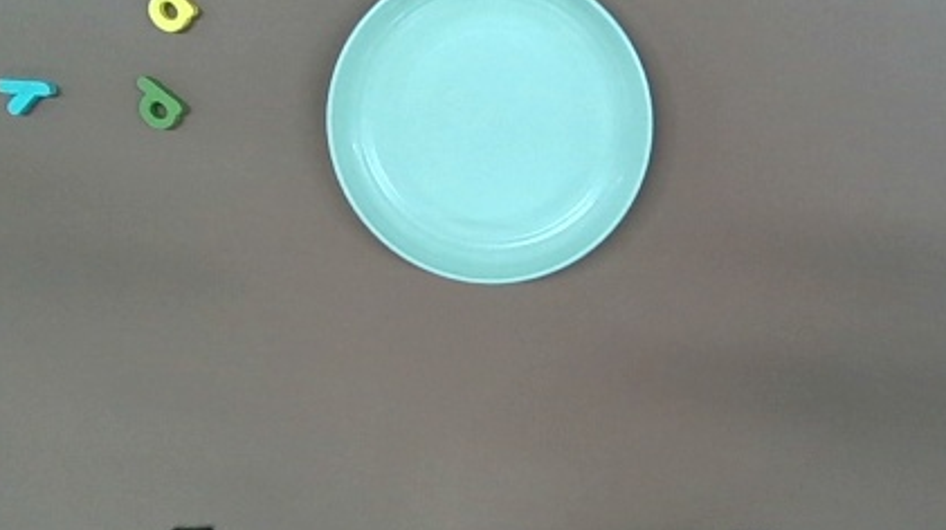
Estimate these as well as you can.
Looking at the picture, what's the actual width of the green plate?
0.201 meters.
